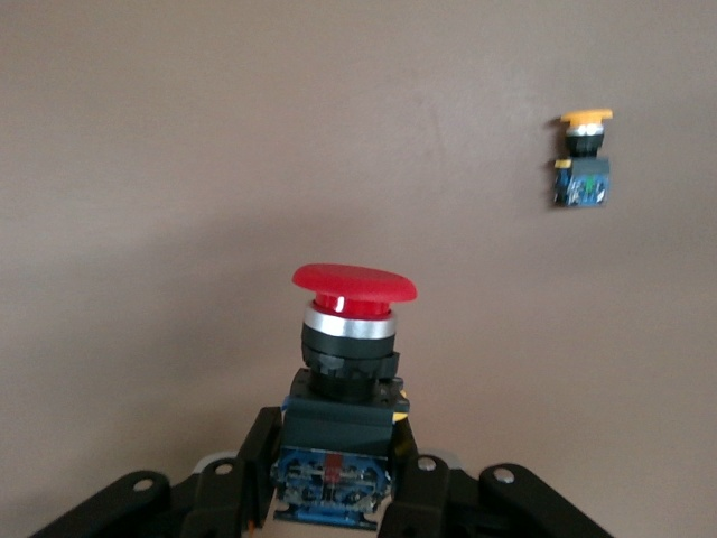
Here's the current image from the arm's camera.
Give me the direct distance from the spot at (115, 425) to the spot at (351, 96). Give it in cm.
Around 37.7cm, point to point.
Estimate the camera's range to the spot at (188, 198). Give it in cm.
37.5cm or so.
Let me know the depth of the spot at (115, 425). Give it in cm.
It's about 41.6cm away.
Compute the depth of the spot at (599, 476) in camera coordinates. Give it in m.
Maybe 0.449m.
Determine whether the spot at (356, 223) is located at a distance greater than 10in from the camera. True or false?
true
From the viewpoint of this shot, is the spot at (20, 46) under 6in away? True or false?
false
